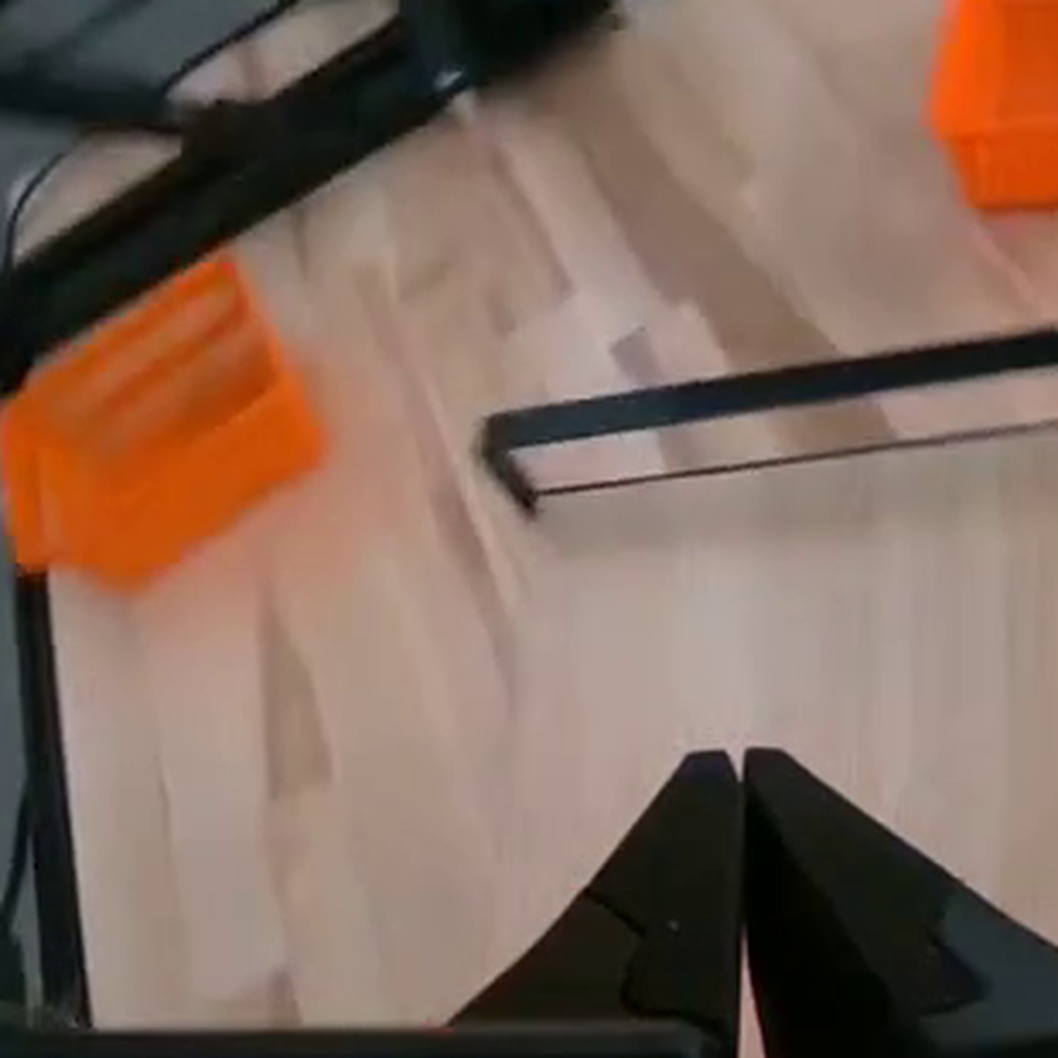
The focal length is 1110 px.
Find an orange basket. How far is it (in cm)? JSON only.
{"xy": [158, 428], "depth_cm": 57.8}
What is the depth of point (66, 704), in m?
0.535
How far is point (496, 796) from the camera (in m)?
0.433
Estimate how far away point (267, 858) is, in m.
0.458
